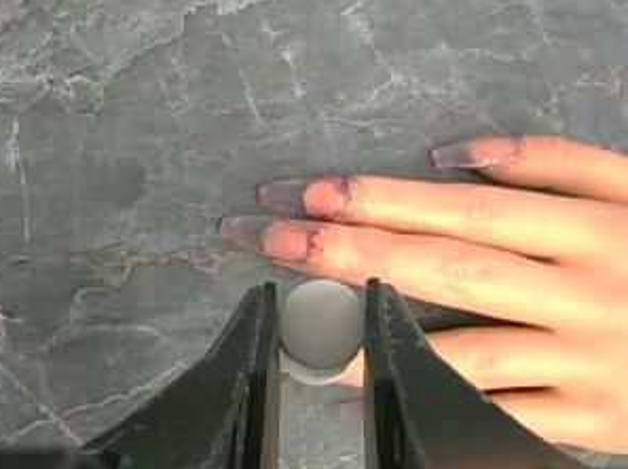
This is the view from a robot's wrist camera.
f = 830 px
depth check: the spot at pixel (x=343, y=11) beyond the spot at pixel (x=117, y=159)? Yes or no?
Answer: yes
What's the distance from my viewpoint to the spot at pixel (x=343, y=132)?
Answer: ~9.2 inches
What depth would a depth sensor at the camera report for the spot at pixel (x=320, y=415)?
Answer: ~8.4 inches
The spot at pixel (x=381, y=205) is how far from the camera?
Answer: ~8.4 inches
